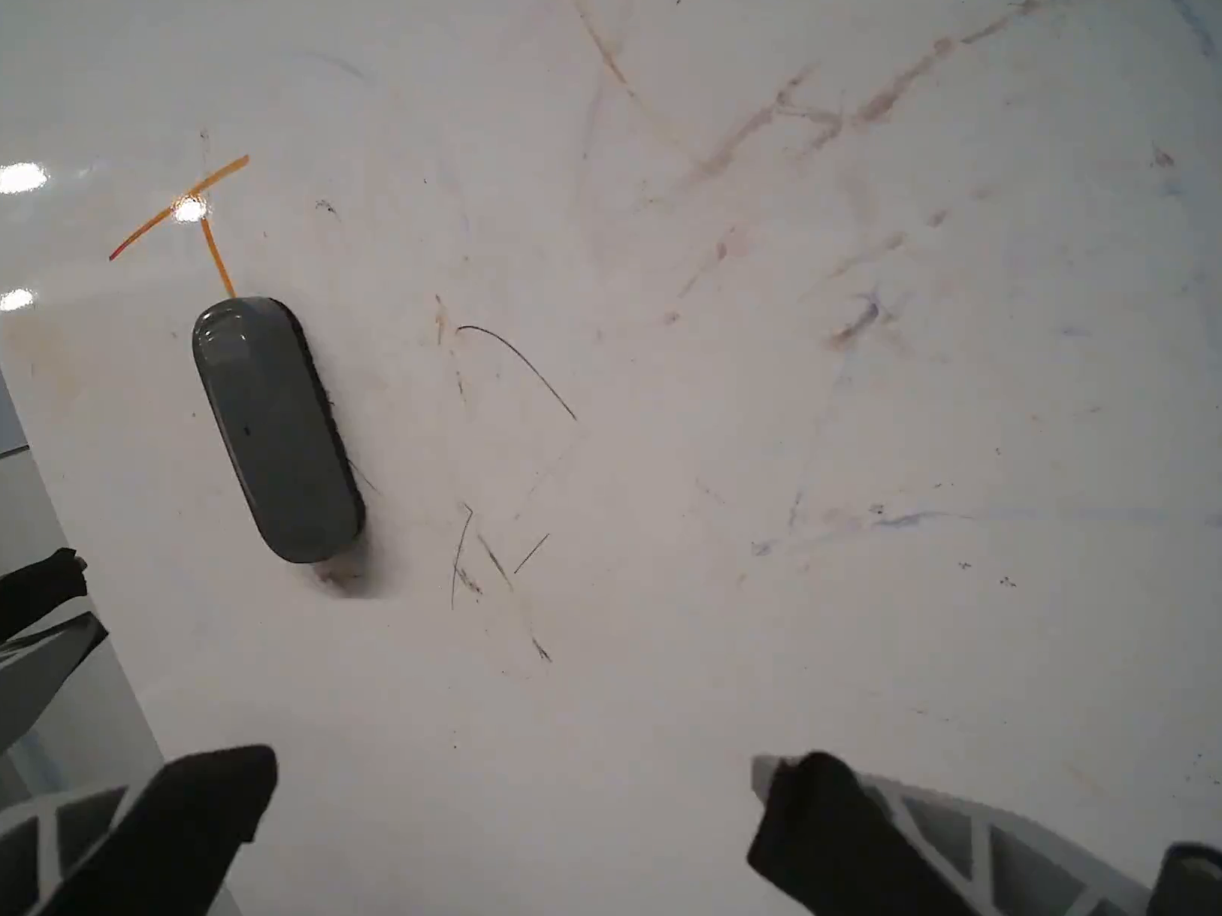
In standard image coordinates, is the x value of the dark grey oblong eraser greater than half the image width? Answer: No
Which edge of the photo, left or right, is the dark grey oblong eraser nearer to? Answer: Left
